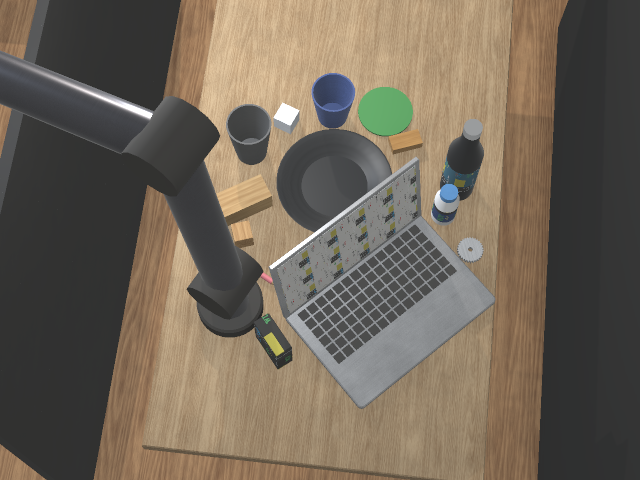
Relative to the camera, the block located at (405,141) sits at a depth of two hundred seven centimetres.
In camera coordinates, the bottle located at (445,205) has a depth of one hundred ninety-six centimetres.
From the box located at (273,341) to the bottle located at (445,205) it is thirty-eight centimetres.
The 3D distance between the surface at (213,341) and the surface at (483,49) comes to seventy-five centimetres.
